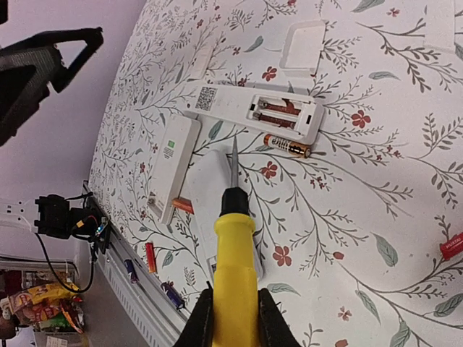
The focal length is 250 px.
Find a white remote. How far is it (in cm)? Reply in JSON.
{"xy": [239, 108], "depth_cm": 21.9}
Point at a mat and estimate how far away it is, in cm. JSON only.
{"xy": [340, 195], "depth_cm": 16.6}
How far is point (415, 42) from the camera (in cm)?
13.2
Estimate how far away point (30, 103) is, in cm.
11.9
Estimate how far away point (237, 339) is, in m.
0.061
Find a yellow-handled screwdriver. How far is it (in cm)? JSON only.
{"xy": [233, 239], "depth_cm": 9.7}
